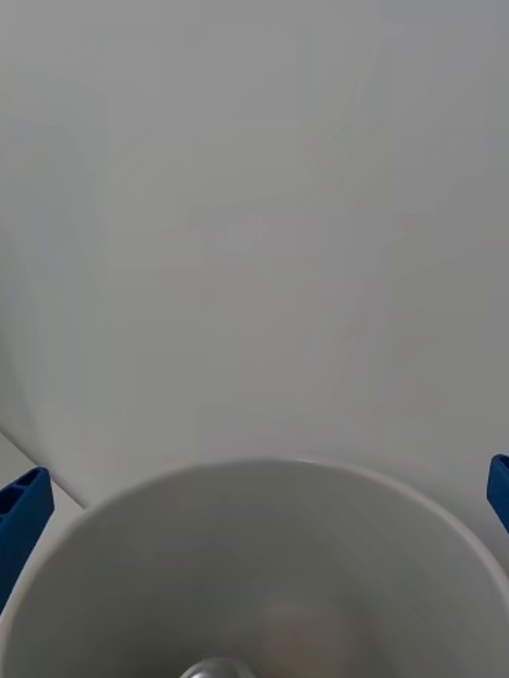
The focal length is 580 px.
What distance separates point column 367, row 95 from the camera? -> 11.6 inches
Depth ordering question: point column 442, row 171 in front of point column 279, row 463 relative to the camera? -> yep
Who's closer to the camera, point column 109, row 430 or point column 297, row 407? -> point column 297, row 407
What is the depth value of point column 276, row 487? -> 13.8 inches
What's the camera depth reading for point column 334, row 71? -> 12.0 inches
how far is point column 297, row 407 from point column 367, row 95 in real life -> 7.7 inches
